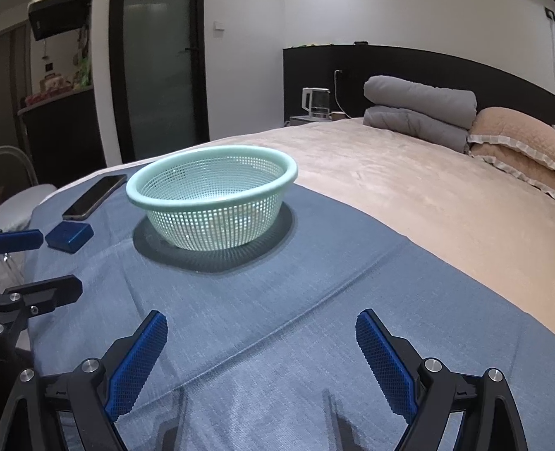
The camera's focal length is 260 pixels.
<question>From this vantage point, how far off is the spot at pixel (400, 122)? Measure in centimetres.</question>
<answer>around 113.9 cm</answer>
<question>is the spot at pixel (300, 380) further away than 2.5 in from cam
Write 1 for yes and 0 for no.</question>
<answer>1</answer>
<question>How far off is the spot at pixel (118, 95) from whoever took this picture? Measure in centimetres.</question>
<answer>around 123.2 cm</answer>
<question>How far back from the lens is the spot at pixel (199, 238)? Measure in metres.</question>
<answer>around 0.251 m</answer>
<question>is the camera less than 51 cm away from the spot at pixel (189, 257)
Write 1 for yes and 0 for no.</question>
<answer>1</answer>
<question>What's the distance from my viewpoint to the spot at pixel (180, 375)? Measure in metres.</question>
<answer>around 0.145 m</answer>
